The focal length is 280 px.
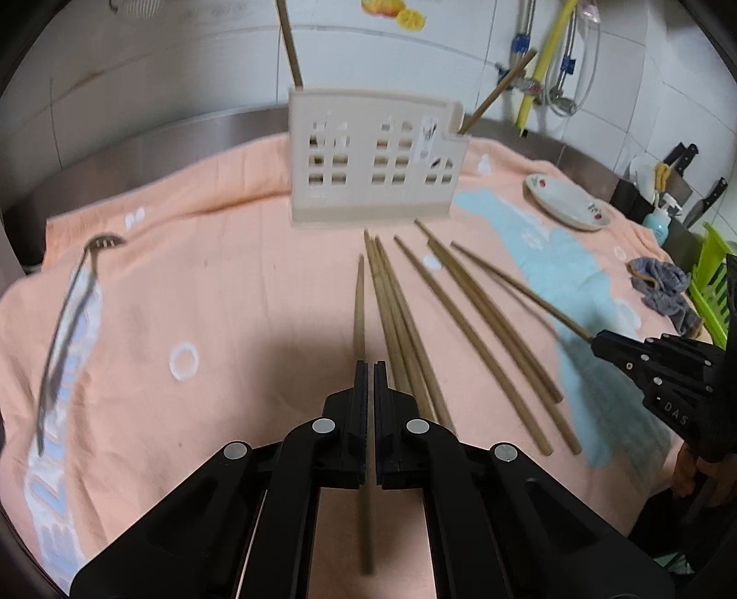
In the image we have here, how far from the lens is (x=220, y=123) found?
0.249 metres

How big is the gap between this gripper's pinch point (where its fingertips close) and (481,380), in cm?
9.3

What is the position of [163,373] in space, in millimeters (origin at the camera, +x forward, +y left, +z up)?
(150, 141, -52)

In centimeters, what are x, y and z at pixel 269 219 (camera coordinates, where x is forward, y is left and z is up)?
(28.7, 11.1, 8.6)

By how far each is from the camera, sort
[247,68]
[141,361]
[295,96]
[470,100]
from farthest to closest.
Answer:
[470,100]
[247,68]
[295,96]
[141,361]

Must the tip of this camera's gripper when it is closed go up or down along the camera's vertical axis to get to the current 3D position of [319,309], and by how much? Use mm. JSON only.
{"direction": "up", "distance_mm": 26}

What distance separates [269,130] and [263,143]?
0.063 ft

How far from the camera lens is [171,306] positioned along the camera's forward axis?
0.189 metres

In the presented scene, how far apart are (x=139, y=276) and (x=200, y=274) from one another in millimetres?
73

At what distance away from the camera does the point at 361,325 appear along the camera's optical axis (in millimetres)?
202

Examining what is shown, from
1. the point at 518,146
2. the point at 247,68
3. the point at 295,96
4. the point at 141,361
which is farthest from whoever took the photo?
the point at 518,146

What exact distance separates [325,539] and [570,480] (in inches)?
6.24

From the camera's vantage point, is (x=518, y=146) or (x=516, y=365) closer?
(x=516, y=365)

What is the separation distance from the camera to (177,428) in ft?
0.420

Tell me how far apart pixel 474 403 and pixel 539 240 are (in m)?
0.275

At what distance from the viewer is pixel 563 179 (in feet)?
1.531

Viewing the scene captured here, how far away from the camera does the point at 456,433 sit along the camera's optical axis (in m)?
0.152

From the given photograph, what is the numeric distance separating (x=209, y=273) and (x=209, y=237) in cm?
5.7

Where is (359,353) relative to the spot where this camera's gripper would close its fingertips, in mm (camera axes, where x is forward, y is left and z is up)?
(55, 8, -2)

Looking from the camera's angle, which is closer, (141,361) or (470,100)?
(141,361)

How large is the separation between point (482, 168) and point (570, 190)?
216 mm

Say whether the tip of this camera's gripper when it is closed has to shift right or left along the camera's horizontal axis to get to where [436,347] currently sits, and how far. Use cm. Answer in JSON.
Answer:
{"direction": "right", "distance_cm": 4.7}

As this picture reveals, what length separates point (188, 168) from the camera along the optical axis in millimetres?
261

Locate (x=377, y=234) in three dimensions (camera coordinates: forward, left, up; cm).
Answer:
(28.6, -0.7, 6.5)

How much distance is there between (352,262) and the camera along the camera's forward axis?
0.250 m

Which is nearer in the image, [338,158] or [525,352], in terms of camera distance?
[525,352]

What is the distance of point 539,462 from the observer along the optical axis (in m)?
0.136
